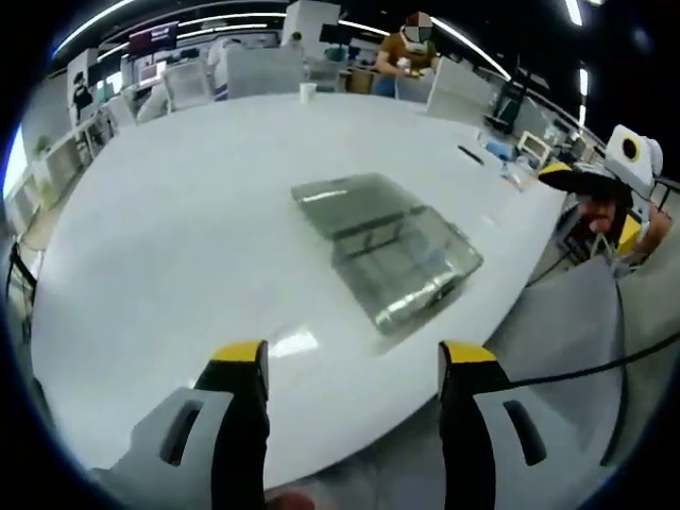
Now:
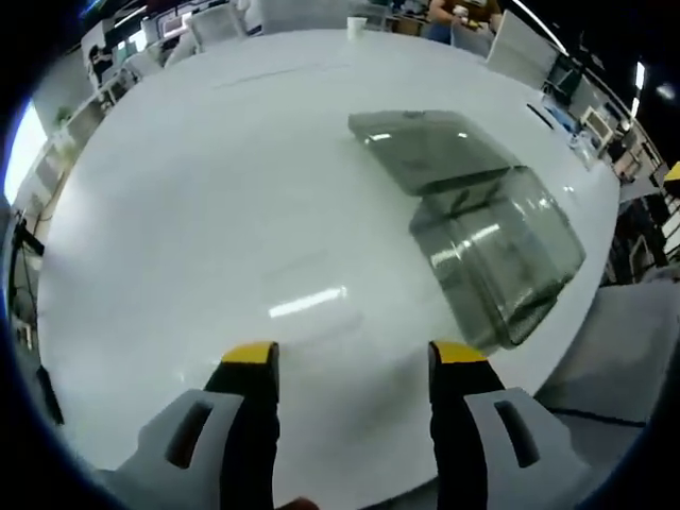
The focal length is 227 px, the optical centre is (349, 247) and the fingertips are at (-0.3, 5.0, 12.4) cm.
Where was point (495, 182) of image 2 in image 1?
[397, 223]
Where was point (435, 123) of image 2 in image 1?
[355, 185]
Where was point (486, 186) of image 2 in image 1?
[389, 227]
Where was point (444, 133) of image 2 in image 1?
[361, 192]
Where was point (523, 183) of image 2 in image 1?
[424, 219]
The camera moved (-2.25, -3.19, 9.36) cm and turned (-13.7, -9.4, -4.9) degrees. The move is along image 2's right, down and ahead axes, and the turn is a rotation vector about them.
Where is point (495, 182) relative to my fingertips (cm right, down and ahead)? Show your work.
Match in image 1: (397, 223)
Lens distortion: too large to triangulate
Depth by eye ~ 17.5 cm
Right of the camera ~ 13.8 cm
Down from the camera ~ -6.1 cm
From the fingertips = (right, down, depth) - fingertips = (13.8, -6.1, 17.5) - (-0.3, 5.0, 12.4) = (14.1, -11.1, 5.1) cm
Between the fingers? no
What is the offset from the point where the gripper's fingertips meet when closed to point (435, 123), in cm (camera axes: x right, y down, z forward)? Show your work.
Match in image 1: (355, 185)
Lens distortion: too large to triangulate
Depth by eye ~ 22.6 cm
Right of the camera ~ 10.2 cm
Down from the camera ~ -14.6 cm
From the fingertips = (right, down, depth) - fingertips = (10.2, -14.6, 22.6) - (-0.3, 5.0, 12.4) = (10.5, -19.6, 10.2) cm
Between the fingers? no
